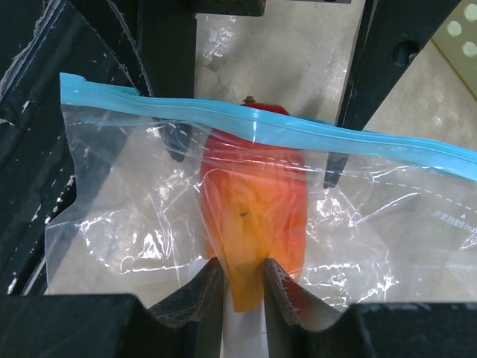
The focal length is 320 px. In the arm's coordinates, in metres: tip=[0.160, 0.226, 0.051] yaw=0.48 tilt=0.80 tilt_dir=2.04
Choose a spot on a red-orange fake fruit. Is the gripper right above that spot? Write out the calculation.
Red-orange fake fruit: at (253, 193)
Where the gripper would land: (244, 262)
Offset right in the picture ≈ 0.005 m
Offset up in the picture ≈ 0.031 m
Picture right, in the arm's axes = (cos(yaw), sin(yaw)) = (cos(0.48), sin(0.48)) = (0.887, 0.462)
Picture up, in the arm's axes = (-sin(yaw), cos(yaw)) = (-0.462, 0.887)
Move = offset right * picture right + offset up * picture up = 0.005 * (0.887, 0.462) + 0.031 * (-0.462, 0.887) = (-0.010, 0.030) m
Goal = tip + move = (0.160, 0.226) + (-0.010, 0.030) = (0.150, 0.256) m
Length of the move = sqrt((-0.010)^2 + 0.030^2) = 0.032 m
Lined up (within 0.02 m)? 0.032 >= 0.02, so no
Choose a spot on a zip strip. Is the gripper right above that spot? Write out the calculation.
Zip strip: at (264, 127)
Where the gripper would land: (244, 262)
Offset right in the picture ≈ 0.009 m
Offset up in the picture ≈ 0.058 m
Picture right, in the arm's axes = (cos(yaw), sin(yaw)) = (cos(0.48), sin(0.48)) = (0.887, 0.462)
Picture up, in the arm's axes = (-sin(yaw), cos(yaw)) = (-0.462, 0.887)
Move = offset right * picture right + offset up * picture up = 0.009 * (0.887, 0.462) + 0.058 * (-0.462, 0.887) = (-0.019, 0.056) m
Goal = tip + move = (0.160, 0.226) + (-0.019, 0.056) = (0.141, 0.282) m
Length of the move = sqrt((-0.019)^2 + 0.056^2) = 0.059 m
Lined up (within 0.02 m)? 0.059 >= 0.02, so no
